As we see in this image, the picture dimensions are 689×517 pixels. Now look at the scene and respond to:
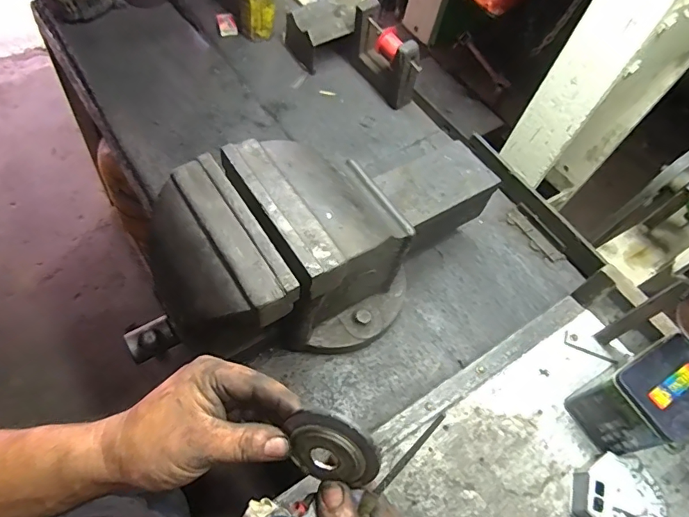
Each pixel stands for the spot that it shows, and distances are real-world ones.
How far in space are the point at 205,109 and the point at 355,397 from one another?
0.635 m

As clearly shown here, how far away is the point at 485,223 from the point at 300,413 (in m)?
0.669

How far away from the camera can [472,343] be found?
757mm

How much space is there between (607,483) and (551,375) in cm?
15.7

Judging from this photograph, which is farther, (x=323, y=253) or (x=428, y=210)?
(x=428, y=210)

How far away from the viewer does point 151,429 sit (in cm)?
30.1

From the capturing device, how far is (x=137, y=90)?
38.11 inches

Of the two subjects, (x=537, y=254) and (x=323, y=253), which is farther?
(x=537, y=254)

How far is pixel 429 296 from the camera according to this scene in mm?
790

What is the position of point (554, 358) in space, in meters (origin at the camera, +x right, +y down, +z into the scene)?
(0.318, 0.154, 0.722)

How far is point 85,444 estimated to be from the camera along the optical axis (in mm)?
306

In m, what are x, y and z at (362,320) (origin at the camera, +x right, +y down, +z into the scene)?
(0.026, 0.093, 0.687)

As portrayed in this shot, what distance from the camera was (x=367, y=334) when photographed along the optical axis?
0.692 m

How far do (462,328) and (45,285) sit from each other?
143.1 centimetres

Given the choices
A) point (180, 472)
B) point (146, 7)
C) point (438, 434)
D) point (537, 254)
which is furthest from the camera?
point (146, 7)

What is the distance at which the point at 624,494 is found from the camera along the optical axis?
592 millimetres

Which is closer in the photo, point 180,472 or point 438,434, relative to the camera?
point 180,472

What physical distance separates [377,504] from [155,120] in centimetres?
82.3

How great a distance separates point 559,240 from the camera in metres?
0.849

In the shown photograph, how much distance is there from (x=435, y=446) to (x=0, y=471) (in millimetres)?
496

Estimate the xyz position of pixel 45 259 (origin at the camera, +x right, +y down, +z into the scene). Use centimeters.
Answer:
(-105.8, 0.4, 157.4)

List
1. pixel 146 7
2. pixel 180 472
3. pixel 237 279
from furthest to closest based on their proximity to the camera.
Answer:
1. pixel 146 7
2. pixel 237 279
3. pixel 180 472

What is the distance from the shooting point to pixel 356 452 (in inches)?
11.84
